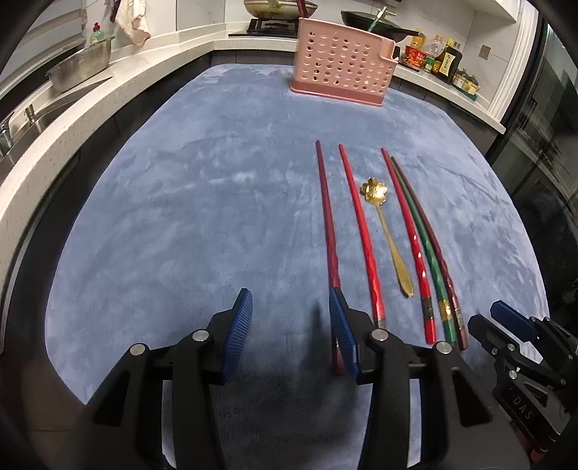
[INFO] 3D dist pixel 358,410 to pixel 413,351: 8.2 centimetres
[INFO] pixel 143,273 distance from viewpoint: 14.4 centimetres
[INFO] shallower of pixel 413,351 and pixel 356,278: pixel 413,351
